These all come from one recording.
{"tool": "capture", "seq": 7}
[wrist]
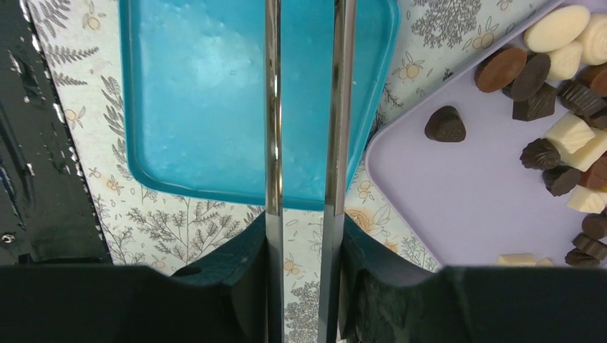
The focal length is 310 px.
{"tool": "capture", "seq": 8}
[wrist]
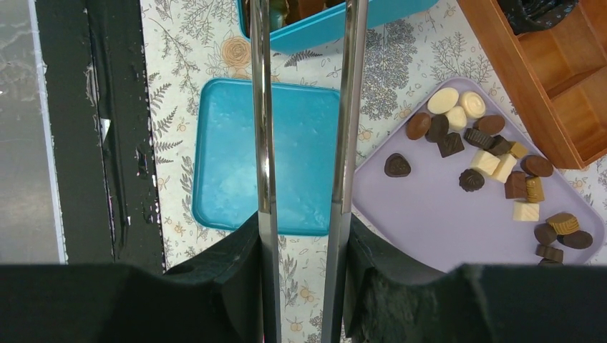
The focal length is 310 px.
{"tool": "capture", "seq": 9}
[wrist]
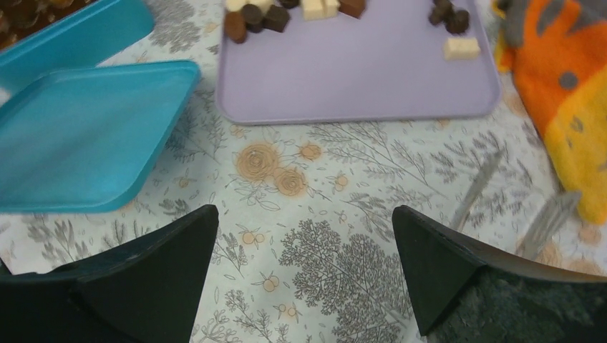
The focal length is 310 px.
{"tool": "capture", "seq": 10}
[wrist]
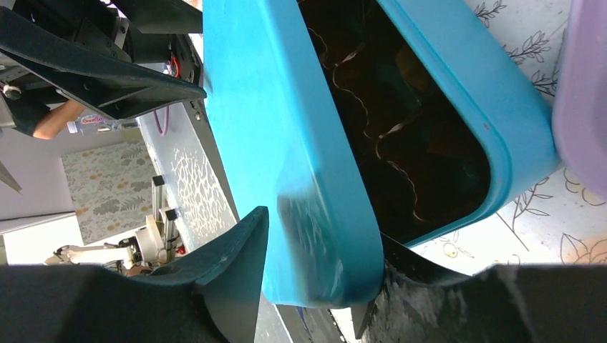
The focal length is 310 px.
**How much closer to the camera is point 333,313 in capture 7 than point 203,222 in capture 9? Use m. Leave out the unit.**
0.025

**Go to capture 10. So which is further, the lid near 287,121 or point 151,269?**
point 151,269

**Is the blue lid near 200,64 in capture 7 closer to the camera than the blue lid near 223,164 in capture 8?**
Yes.

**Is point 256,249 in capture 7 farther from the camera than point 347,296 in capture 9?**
No.

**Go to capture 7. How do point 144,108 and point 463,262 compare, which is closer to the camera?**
point 144,108

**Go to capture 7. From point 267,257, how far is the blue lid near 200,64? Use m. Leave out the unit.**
0.177

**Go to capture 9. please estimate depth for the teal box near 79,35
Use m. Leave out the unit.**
0.326

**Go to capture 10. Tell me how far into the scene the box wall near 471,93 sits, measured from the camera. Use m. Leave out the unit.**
0.110

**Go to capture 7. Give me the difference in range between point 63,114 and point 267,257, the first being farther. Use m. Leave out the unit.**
0.135

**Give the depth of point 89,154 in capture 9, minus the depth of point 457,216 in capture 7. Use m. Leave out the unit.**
-0.073

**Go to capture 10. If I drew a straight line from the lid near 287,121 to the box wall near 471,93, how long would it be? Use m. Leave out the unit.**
0.067

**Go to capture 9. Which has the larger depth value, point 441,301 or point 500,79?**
point 500,79

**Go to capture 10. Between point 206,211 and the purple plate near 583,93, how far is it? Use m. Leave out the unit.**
0.541

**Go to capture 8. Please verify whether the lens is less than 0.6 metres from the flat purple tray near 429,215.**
Yes.

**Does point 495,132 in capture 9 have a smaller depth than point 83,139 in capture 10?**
Yes.

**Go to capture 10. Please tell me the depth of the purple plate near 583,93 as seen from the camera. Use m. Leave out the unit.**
0.115

